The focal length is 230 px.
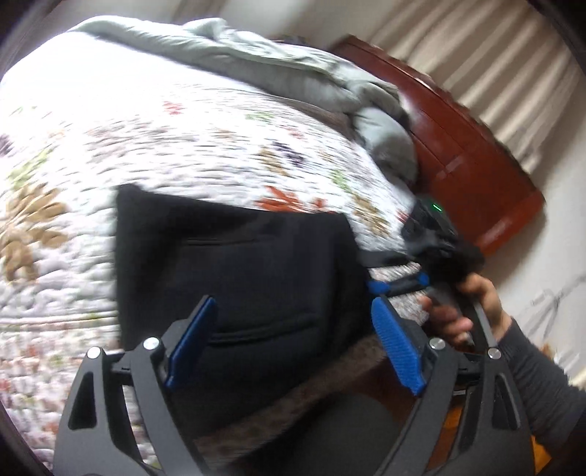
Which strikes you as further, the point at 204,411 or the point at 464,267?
the point at 464,267

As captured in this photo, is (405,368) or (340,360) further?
(340,360)

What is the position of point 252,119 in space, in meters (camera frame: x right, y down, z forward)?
(-0.106, -0.300, 0.494)

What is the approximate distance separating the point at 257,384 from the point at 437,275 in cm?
24.4

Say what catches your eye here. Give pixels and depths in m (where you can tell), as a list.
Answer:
- black pants [238,264]
- grey duvet [256,62]: 0.662 m
- white floral quilt [183,139]: 0.310 m
- dark red wooden headboard [469,154]: 0.801 m

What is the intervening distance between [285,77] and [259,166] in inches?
23.36

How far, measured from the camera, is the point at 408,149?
84.7cm

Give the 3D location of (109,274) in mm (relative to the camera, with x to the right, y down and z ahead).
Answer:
(-170, 31, 153)

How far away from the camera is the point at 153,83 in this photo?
1.318 feet

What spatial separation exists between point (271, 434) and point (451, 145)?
1.27 meters

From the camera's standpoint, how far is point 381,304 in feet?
0.34

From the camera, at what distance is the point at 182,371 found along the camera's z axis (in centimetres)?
6.3

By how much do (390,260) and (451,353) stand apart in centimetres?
16.1

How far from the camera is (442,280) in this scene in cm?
23.6

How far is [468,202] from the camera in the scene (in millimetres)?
823

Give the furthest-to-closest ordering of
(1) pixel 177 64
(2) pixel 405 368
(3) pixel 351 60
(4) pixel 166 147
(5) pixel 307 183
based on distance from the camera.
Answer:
(3) pixel 351 60
(1) pixel 177 64
(5) pixel 307 183
(4) pixel 166 147
(2) pixel 405 368

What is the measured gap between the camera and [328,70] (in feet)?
2.37

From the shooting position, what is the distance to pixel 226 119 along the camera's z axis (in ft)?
1.43
